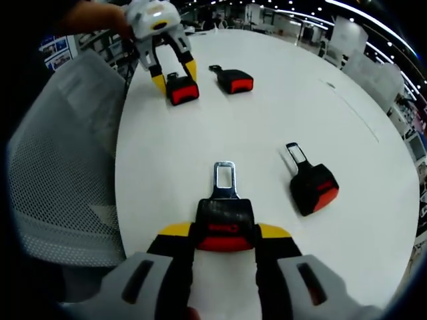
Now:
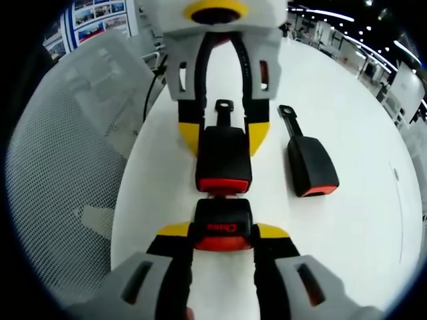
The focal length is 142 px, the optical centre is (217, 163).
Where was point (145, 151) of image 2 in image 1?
[131, 109]
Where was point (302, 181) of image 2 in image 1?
[228, 83]
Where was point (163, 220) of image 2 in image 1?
[153, 127]
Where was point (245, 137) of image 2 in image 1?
[189, 76]
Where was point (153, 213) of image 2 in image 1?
[146, 128]
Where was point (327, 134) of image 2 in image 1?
[247, 70]
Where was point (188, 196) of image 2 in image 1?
[166, 112]
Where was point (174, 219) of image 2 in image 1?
[160, 123]
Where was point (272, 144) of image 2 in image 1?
[208, 81]
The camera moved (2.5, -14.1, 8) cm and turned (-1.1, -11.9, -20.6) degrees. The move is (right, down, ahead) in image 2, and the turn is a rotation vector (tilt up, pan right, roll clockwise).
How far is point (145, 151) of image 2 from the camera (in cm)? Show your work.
Match in image 1: (131, 109)
Lens distortion: too large to triangulate
Depth: about 17.4 cm
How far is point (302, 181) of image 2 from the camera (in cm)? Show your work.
Match in image 1: (228, 83)
Lens distortion: too large to triangulate
Depth: about 12.6 cm
